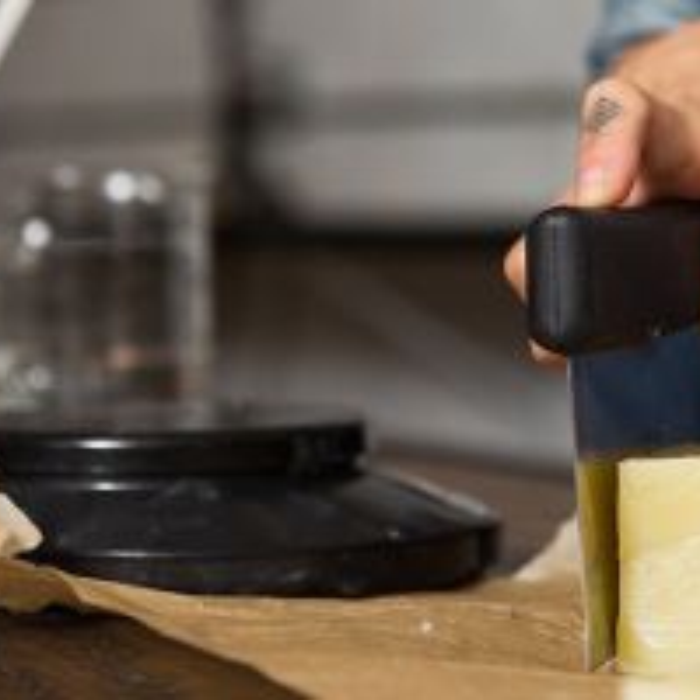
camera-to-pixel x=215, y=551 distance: 3.9 feet.
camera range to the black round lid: 4.0 feet.
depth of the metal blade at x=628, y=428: 3.8 feet.
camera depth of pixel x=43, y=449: 4.0 feet.
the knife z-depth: 3.8 feet.
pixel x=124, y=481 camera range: 4.0 feet.
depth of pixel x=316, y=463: 4.1 feet.
